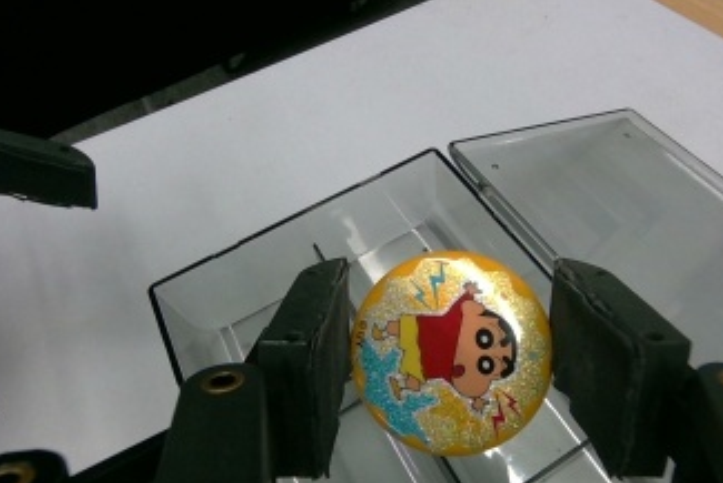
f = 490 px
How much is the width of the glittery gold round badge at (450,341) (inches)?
About 1.4 in.
